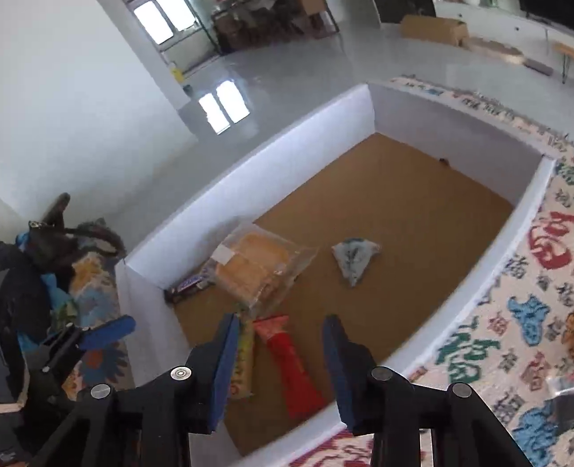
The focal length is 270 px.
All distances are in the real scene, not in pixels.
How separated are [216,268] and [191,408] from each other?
0.872 feet

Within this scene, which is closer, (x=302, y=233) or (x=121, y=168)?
(x=302, y=233)

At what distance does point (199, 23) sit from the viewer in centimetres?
361.0

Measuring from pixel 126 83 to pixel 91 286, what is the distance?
1431 mm

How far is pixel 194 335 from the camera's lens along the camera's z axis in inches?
12.91

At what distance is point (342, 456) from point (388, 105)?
18.05 inches

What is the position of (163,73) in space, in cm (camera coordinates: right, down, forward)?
(-136.3, -183.4, 249.9)

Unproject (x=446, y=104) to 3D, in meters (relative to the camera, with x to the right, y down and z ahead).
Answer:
(0.201, -0.165, 0.277)

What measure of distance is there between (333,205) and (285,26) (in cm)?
388.6

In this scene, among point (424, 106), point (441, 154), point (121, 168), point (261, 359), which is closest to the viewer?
point (261, 359)

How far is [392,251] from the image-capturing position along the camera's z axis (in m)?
0.299

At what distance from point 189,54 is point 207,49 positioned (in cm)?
34.9

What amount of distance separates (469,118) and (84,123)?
6.374 feet

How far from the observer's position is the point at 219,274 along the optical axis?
0.317 m

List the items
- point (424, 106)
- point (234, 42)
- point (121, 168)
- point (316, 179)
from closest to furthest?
point (424, 106)
point (316, 179)
point (121, 168)
point (234, 42)

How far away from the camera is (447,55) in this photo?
1.659 metres

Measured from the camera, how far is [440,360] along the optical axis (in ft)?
0.701

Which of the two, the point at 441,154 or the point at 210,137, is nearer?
the point at 441,154

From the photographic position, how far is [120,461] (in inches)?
1.71

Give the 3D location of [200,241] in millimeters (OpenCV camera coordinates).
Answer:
(-124, 10, 379)

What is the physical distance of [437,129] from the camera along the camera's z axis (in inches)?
12.53

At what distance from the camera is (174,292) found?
370mm

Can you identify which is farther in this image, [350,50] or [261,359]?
[350,50]
